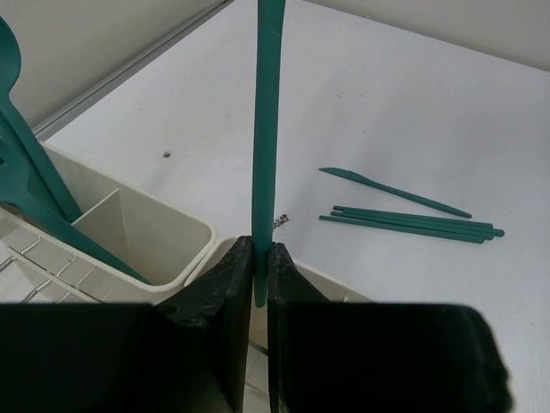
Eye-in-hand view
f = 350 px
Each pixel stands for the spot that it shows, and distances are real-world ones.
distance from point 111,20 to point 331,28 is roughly 39.0 cm
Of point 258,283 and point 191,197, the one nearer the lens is point 258,283.
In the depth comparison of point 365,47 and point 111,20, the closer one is point 111,20.
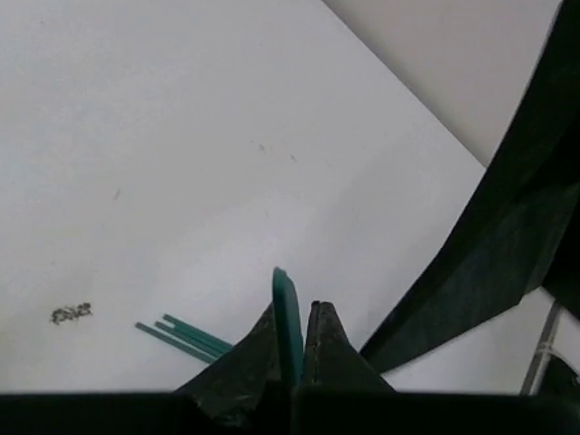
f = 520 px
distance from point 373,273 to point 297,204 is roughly 10.9 cm
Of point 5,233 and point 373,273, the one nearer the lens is point 5,233.
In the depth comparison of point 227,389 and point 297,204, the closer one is point 227,389.
